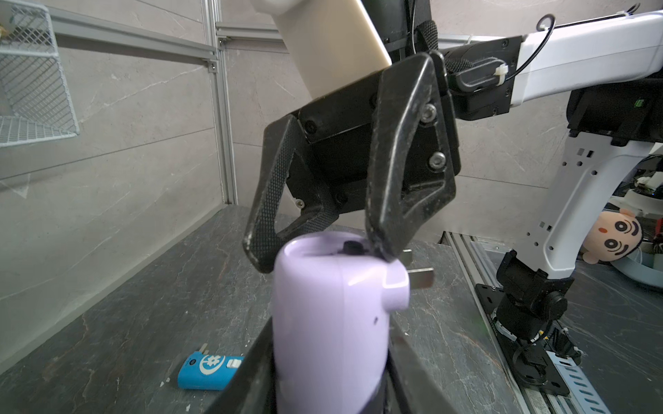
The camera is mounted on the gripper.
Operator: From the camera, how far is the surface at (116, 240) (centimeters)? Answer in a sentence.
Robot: The distance from the camera to the surface at (116, 240) is 47.6 cm.
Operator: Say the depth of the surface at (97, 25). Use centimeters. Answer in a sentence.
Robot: The surface at (97, 25) appears at a camera distance of 37.6 cm.
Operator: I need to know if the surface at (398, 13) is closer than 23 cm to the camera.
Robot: Yes.
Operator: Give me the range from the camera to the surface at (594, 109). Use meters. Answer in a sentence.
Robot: The range from the camera to the surface at (594, 109) is 0.279 m.
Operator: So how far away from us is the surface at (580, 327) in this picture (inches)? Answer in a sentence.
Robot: The range from the camera to the surface at (580, 327) is 17.9 in.
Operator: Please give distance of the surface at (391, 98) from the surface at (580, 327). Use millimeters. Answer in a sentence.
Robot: Measured point to point, the surface at (391, 98) and the surface at (580, 327) are 653 mm apart.
